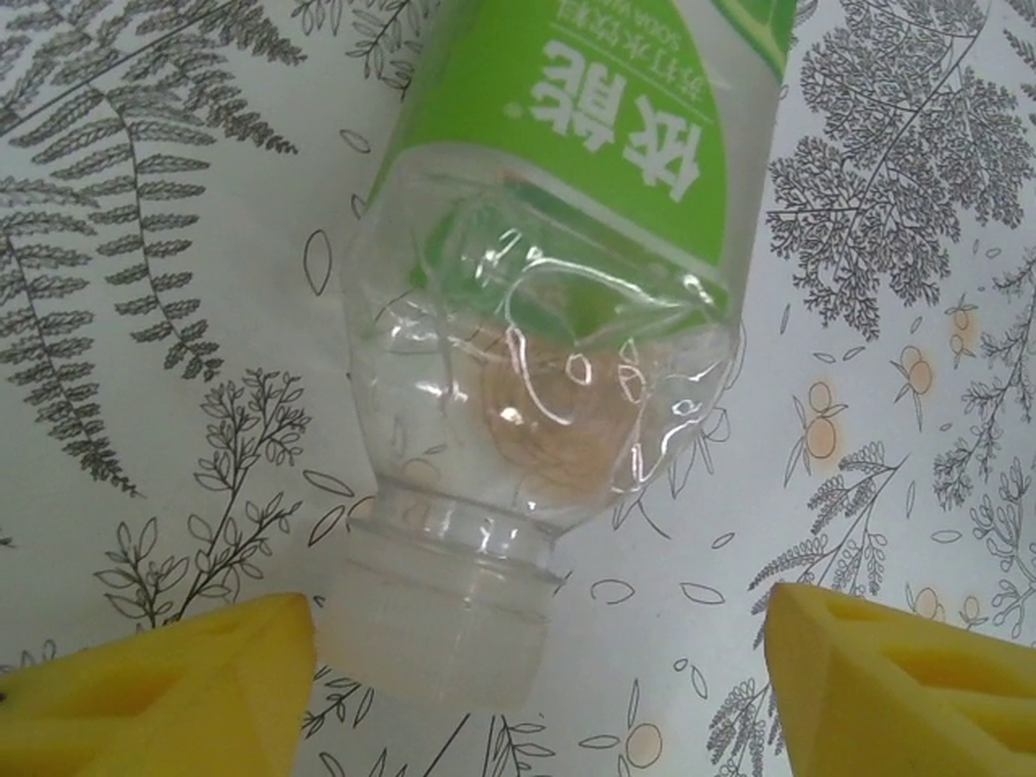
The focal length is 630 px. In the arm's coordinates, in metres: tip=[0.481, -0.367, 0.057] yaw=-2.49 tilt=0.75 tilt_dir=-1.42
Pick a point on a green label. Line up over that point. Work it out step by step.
Green label: at (607, 138)
Going straight down, the gripper lands at: (535, 620)
Error right in the picture: about -0.001 m
Error up in the picture: about 0.063 m
Picture right, in the arm's axes = (cos(yaw), sin(yaw)) = (cos(-2.49), sin(-2.49)) = (-0.795, -0.606)
Picture up, in the arm's axes = (-sin(yaw), cos(yaw)) = (0.606, -0.795)
Move = error right * picture right + error up * picture up = -0.001 * (-0.795, -0.606) + 0.063 * (0.606, -0.795) = (0.039, -0.049) m
Target = tip + move = (0.481, -0.367) + (0.039, -0.049) = (0.520, -0.416) m
Length of the move = sqrt(0.039^2 + (-0.049)^2) = 0.063 m
Lined up before the move (within 0.02 m)? 0.063 >= 0.02, so no
